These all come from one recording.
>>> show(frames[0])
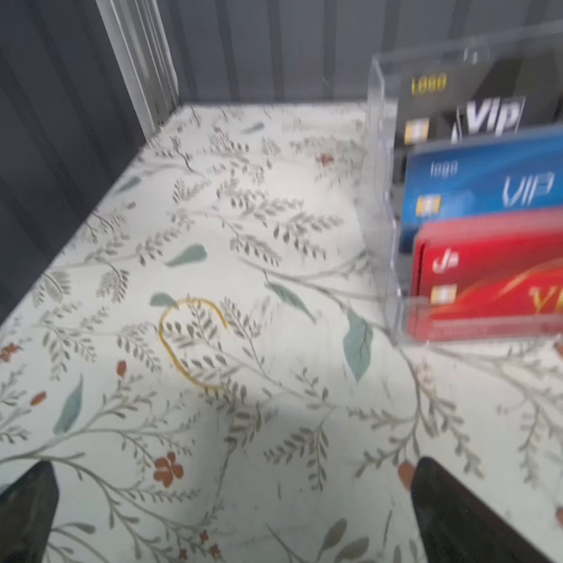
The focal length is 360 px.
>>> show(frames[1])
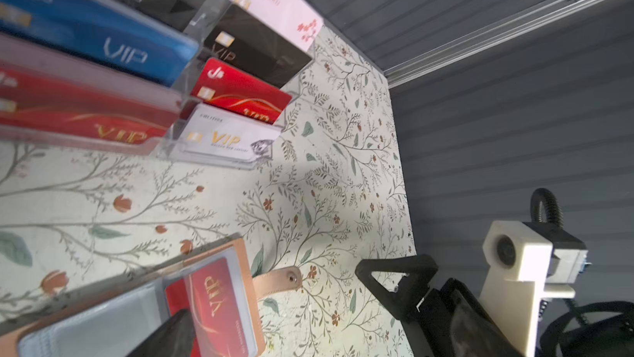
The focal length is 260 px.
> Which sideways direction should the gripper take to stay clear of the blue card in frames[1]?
right
